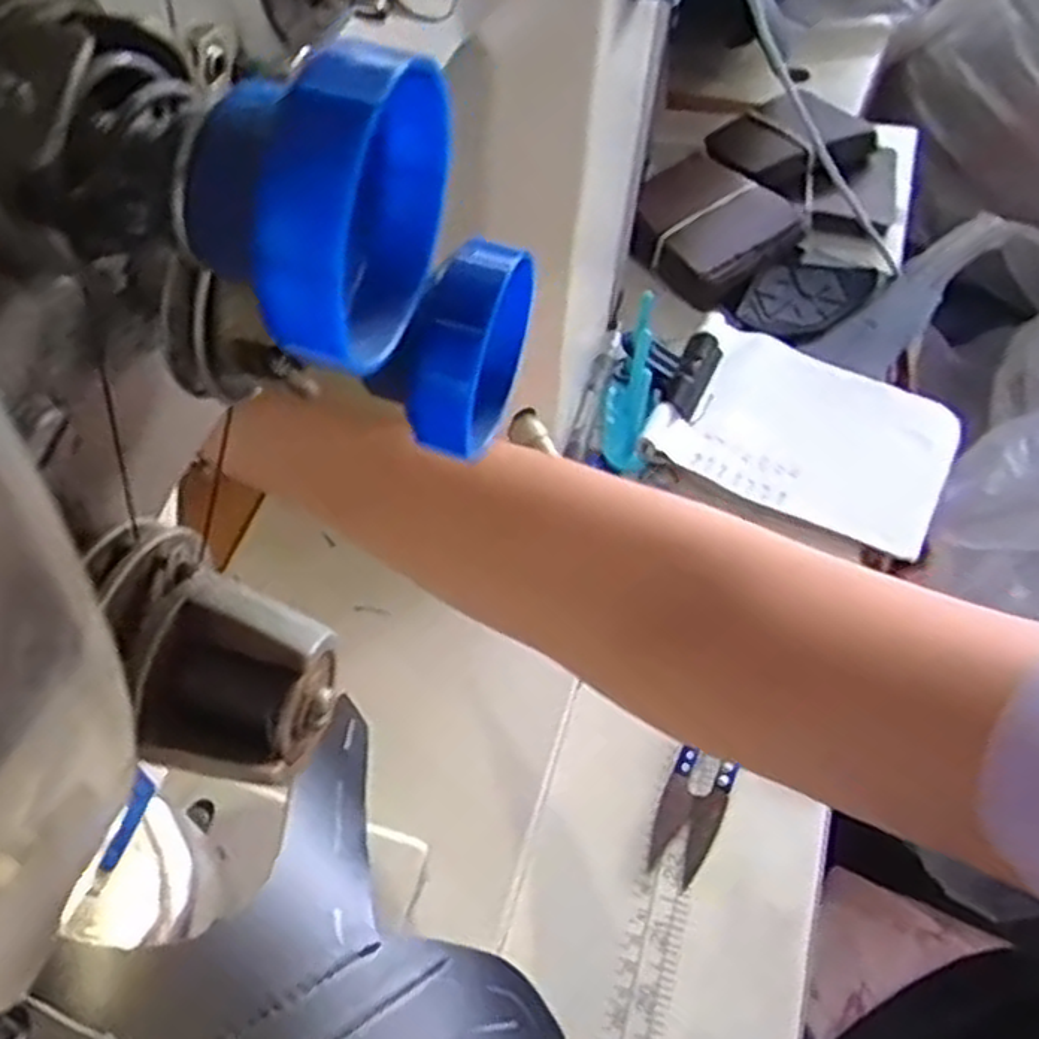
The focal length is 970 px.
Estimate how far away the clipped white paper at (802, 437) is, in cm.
51.3
